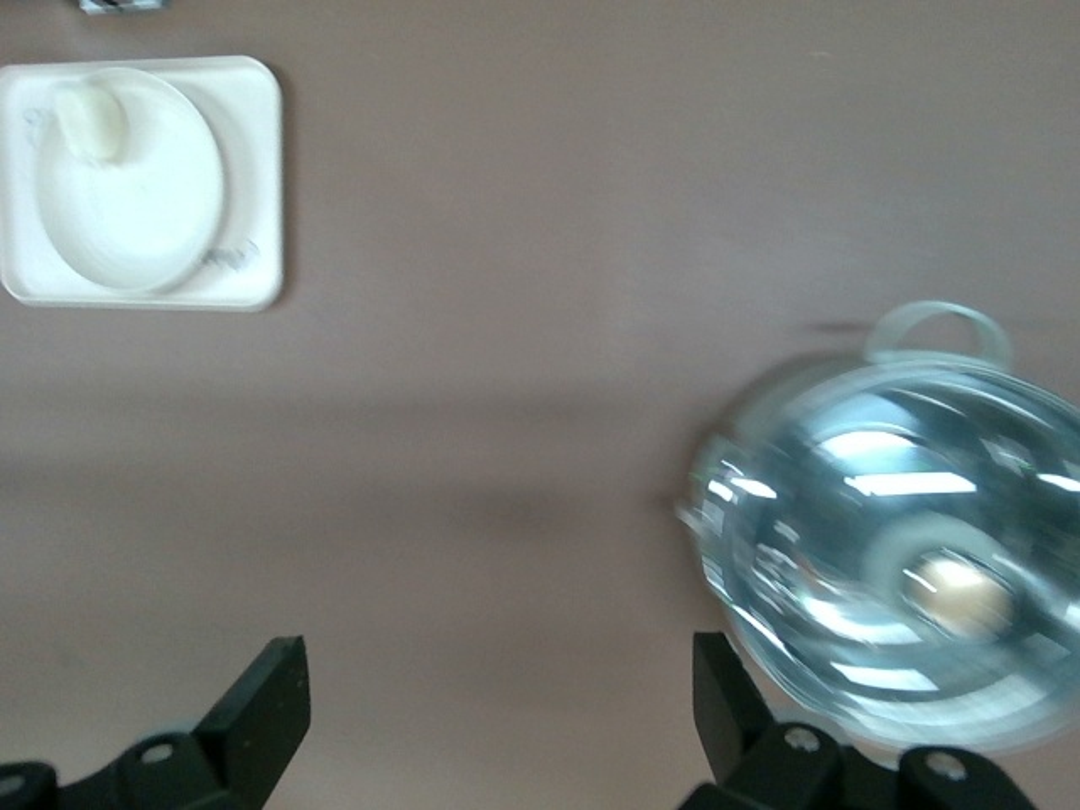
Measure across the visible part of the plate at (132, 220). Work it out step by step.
True size ≈ 20.2 cm
Opposite edges: (129, 68), (129, 291)
Size in the image = 291 - 68 = 223 px
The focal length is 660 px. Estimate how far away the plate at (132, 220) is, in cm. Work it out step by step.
Distance from the camera = focal length × true size / size in the image = 660 × 20.2 / 223 = 59.8 cm
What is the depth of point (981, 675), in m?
0.44
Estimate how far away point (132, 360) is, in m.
0.63
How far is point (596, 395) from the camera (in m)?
0.55
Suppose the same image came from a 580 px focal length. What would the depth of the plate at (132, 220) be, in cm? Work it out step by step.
Distance from the camera = focal length × true size / size in the image = 580 × 20.2 / 223 = 52.5 cm
